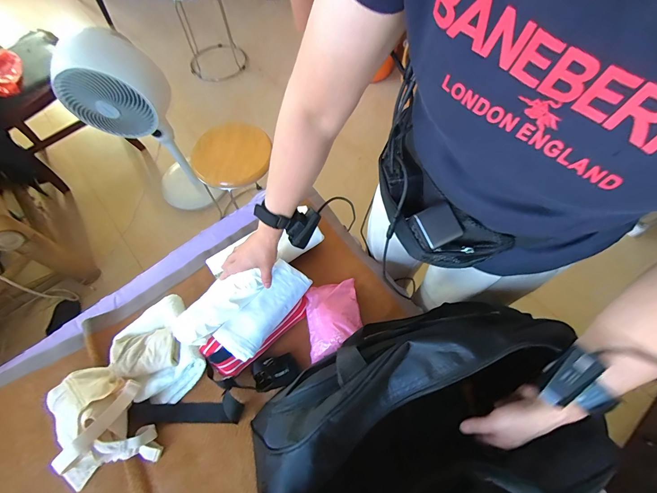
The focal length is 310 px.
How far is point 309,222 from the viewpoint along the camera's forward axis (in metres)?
0.511

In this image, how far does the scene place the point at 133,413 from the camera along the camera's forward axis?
618 millimetres

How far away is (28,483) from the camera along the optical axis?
60.4 cm

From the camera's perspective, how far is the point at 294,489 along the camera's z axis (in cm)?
39.2

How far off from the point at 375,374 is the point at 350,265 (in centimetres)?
39.4

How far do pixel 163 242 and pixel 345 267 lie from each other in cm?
113.9

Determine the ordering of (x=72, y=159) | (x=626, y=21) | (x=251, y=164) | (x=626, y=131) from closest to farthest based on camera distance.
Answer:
(x=626, y=21) < (x=626, y=131) < (x=251, y=164) < (x=72, y=159)

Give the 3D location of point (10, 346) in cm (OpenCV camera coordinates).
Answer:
(-125.9, 39.8, 121.1)

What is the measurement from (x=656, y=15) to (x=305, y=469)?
49.8 centimetres

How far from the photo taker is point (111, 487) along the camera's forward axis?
0.591 meters

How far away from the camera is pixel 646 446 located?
0.923 m

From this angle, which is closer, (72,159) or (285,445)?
(285,445)

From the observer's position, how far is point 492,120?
0.746 ft

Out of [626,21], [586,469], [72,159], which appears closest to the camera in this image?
[626,21]

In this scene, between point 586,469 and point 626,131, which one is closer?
point 626,131

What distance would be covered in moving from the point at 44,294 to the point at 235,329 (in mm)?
1064

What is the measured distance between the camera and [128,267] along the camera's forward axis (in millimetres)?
1395

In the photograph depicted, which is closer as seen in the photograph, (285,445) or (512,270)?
(285,445)

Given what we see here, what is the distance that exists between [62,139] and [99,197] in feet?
1.247

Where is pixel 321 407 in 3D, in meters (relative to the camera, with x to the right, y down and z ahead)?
(-0.008, 0.207, 0.392)

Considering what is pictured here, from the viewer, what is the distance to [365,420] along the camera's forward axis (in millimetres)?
410

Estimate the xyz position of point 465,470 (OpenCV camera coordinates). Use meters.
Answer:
(0.183, 0.299, 0.408)

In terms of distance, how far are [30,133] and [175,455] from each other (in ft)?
4.701
